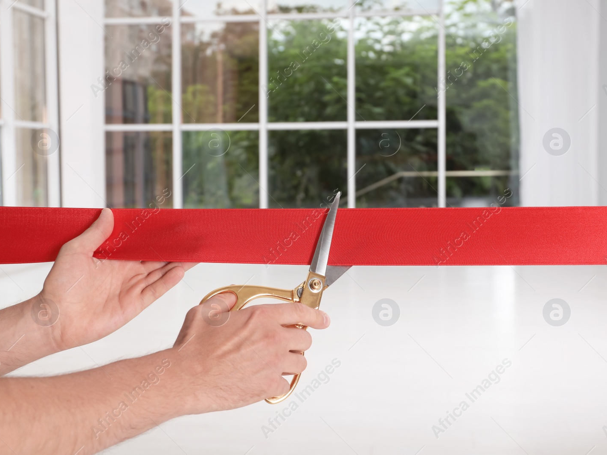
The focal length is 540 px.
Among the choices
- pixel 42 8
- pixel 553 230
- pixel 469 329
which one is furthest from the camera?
pixel 42 8

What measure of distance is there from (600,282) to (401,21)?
377 cm

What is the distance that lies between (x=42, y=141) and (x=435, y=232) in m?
5.26

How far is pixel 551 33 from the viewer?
223 inches

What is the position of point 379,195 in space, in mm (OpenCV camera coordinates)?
(886, -375, 6398)

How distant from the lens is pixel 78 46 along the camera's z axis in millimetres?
5580

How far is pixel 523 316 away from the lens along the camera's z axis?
2.48m

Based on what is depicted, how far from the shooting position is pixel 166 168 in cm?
640

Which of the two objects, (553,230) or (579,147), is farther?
(579,147)

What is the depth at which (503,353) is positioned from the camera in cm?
188

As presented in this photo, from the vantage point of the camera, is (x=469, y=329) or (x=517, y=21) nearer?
(x=469, y=329)

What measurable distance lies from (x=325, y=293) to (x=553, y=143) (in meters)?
3.82

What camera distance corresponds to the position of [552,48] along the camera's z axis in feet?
18.6

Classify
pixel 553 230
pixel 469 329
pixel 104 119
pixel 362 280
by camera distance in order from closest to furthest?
pixel 553 230 < pixel 469 329 < pixel 362 280 < pixel 104 119

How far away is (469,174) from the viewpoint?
6.36 metres

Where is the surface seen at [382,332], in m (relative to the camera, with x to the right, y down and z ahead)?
(0.31, 0.42, 2.16)

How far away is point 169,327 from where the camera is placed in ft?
7.69

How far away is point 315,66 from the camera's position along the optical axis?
6.34 metres

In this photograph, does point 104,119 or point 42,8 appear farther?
point 104,119

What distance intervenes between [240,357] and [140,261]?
352 millimetres

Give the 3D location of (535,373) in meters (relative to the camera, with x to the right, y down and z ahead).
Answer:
(0.71, 0.45, 1.67)

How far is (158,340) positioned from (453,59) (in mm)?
5241

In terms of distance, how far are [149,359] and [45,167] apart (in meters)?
5.26
